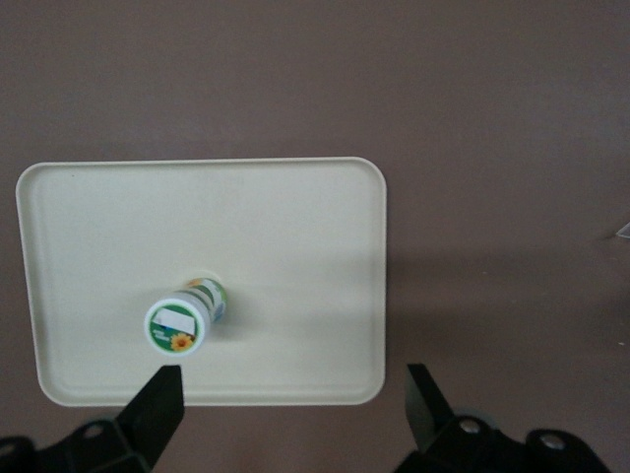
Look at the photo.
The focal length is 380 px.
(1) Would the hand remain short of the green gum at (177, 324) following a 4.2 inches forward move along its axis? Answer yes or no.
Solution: Yes.
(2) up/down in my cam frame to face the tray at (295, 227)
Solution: Up.
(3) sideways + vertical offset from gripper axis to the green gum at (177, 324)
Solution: 5 inches left, then 2 inches down.
